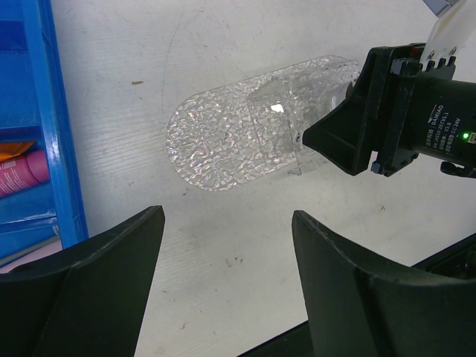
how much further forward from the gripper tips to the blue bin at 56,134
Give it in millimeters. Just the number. 81
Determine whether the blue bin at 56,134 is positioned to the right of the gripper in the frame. No.
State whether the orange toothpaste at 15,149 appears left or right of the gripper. left
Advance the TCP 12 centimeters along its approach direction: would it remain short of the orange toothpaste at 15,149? No.
